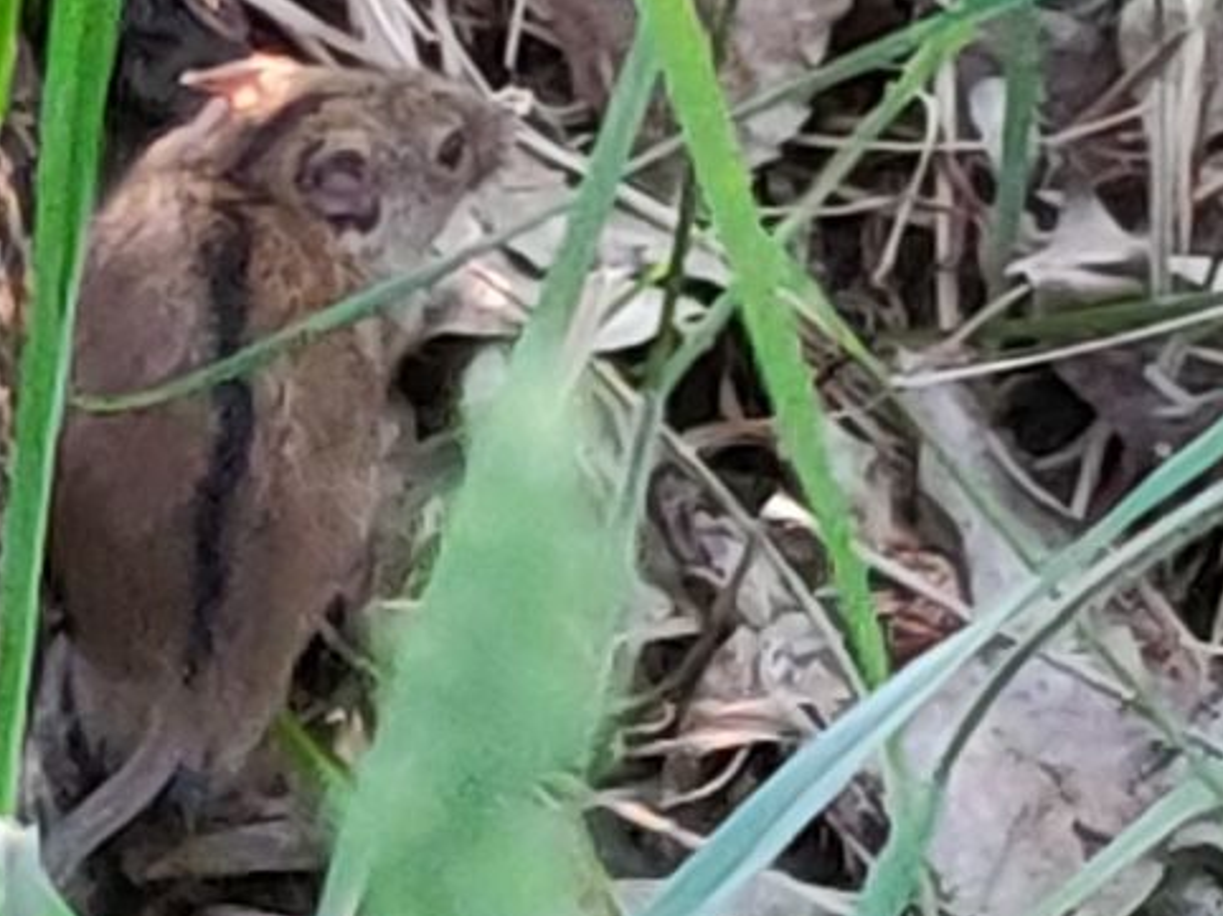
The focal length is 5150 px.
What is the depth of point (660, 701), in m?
0.582
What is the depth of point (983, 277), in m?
0.616
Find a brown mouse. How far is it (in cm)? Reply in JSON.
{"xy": [252, 447], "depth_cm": 55.8}
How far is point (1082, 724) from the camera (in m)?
0.584
